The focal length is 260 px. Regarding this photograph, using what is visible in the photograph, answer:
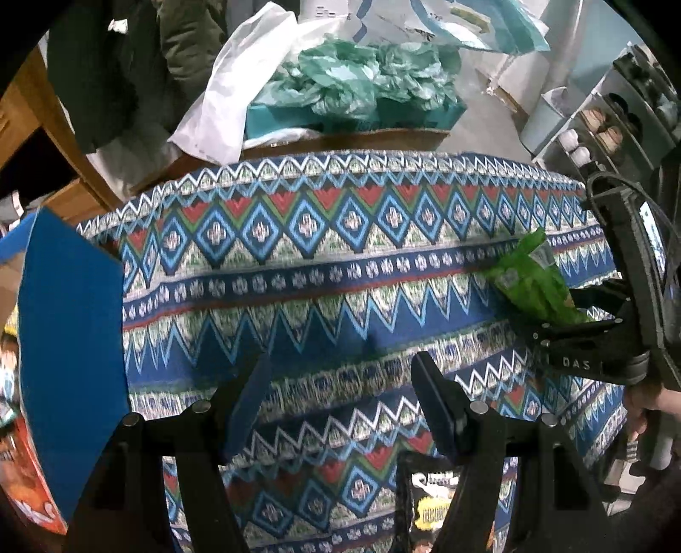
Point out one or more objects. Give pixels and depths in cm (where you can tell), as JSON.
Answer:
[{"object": "white bag", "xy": [230, 85], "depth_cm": 23.2}, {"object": "orange printed carton", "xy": [26, 477]}, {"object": "cardboard box", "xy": [341, 141], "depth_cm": 32.8}]

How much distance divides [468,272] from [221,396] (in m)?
0.219

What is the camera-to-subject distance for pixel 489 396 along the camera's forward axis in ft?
0.625

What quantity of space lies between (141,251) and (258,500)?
0.716ft

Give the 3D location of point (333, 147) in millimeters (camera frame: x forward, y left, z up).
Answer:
(336, 8, 199)

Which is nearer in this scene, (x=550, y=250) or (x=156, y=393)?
(x=156, y=393)

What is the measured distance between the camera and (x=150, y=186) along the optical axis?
0.499 meters

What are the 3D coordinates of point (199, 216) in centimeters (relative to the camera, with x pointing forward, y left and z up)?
(17.6, 10.8, 5.4)

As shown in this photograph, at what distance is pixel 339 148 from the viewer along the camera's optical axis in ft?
1.114

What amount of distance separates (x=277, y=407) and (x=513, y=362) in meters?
0.215

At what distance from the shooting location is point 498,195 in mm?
239

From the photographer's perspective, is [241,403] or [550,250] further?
[550,250]

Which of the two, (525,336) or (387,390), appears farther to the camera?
(525,336)

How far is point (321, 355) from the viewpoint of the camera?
17.7 cm

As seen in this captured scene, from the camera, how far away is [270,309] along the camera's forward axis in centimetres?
17.6

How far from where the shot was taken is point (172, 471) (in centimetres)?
13.1

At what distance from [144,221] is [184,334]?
0.382 ft

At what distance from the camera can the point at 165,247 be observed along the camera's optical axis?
163mm
